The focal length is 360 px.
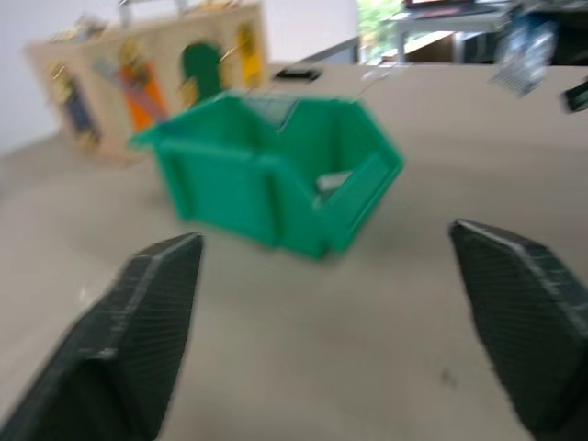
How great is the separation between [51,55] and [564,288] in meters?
0.475

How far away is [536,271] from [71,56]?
44.3cm

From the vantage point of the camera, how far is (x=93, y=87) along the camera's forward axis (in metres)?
0.383

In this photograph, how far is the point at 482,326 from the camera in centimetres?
8.5

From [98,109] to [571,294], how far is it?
44.6 centimetres

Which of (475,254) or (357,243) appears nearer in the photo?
(475,254)

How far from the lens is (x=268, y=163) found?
20.5cm

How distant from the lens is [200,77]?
1.625 feet

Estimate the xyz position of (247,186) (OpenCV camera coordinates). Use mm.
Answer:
(-29, -22, 226)

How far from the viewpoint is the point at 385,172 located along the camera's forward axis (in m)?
0.283

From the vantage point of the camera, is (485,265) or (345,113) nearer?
(485,265)

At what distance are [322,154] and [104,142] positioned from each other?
27.5 cm

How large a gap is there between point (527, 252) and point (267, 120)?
0.274 metres

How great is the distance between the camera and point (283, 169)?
205 mm

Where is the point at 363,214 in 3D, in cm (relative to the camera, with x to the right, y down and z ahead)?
(4.7, -0.5, 24.6)

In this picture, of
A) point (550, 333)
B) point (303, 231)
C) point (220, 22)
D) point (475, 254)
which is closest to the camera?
point (550, 333)

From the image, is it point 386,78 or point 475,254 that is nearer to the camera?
point 475,254

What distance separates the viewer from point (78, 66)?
1.222ft

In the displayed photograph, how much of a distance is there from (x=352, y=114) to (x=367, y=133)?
0.061 feet

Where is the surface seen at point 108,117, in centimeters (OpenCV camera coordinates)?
(-20.5, -11.6, 39.9)

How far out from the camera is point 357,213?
0.805 ft

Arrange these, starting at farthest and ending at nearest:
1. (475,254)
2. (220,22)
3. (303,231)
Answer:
(220,22), (303,231), (475,254)

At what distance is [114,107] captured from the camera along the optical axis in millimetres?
399
